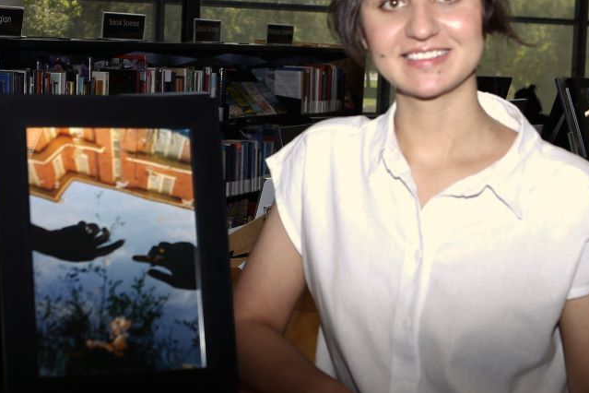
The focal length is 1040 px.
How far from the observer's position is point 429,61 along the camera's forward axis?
1.62m

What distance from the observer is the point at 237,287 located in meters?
1.82

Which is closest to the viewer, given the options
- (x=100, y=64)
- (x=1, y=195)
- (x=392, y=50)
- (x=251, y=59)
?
(x=1, y=195)

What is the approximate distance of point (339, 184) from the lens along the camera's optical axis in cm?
174

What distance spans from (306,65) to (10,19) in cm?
281

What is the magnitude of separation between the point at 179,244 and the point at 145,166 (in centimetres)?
12

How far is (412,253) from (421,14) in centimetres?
37

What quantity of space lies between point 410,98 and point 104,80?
487 centimetres

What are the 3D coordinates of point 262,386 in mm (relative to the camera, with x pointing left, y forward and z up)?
(48, 1556, -282)

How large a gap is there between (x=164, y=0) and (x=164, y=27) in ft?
0.81

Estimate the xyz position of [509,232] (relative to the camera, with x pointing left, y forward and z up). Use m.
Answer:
(-0.33, 1.61, -0.05)

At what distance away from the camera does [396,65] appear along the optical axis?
1.64 m

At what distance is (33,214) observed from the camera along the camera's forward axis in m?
1.40

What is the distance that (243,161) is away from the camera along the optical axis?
7098 mm

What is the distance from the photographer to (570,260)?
5.17 feet

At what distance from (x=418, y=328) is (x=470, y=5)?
51 cm

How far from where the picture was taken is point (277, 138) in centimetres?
350

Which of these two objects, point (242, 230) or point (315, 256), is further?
point (242, 230)

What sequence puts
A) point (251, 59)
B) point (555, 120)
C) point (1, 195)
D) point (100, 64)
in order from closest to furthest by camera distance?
point (1, 195) < point (555, 120) < point (100, 64) < point (251, 59)

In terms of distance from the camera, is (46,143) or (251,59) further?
(251,59)

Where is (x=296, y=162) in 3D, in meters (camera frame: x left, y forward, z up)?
(0.00, 1.81, 0.06)

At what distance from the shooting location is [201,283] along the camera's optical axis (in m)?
1.49

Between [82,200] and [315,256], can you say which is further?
[315,256]
